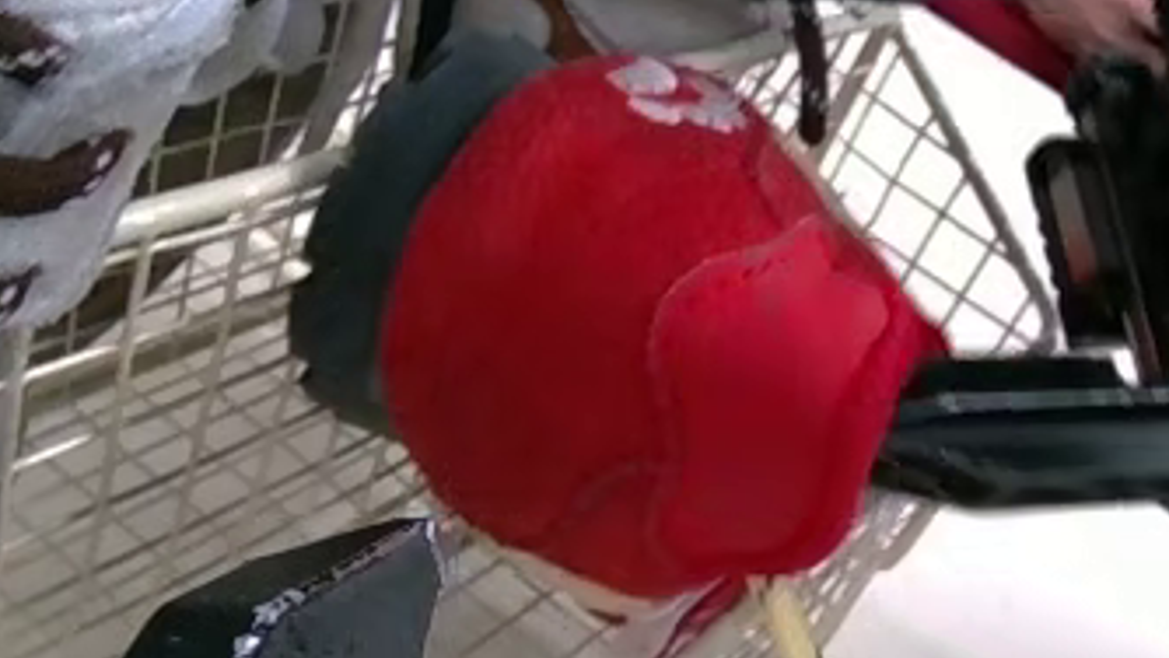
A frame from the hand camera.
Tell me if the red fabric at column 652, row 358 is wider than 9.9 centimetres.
Nope
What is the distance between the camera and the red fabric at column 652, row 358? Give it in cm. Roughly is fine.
It's 14 centimetres away.
